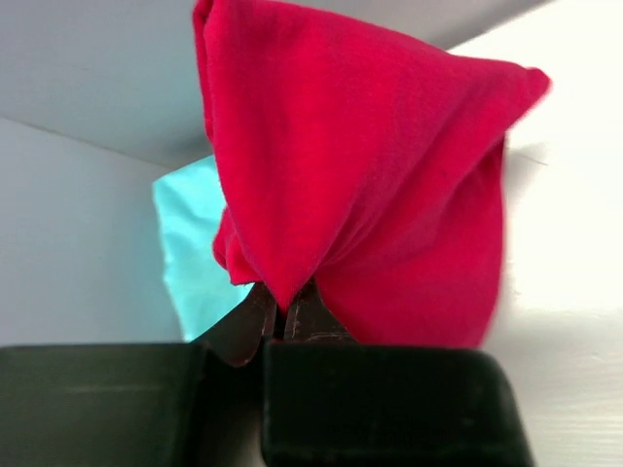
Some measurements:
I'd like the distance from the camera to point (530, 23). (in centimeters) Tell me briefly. From where the picture was taken, point (530, 23) is about 30.6 cm away.
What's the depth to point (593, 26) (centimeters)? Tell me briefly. The distance from the camera to point (593, 26) is 28.4 cm.
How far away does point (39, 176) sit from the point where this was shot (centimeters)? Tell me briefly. The estimated depth of point (39, 176) from the camera is 34.2 cm.
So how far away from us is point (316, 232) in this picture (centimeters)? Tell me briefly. The depth of point (316, 232) is 11.3 cm.
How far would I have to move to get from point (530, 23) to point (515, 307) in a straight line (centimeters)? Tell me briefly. distance from point (530, 23) to point (515, 307) is roughly 22.8 cm
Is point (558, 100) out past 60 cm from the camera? No
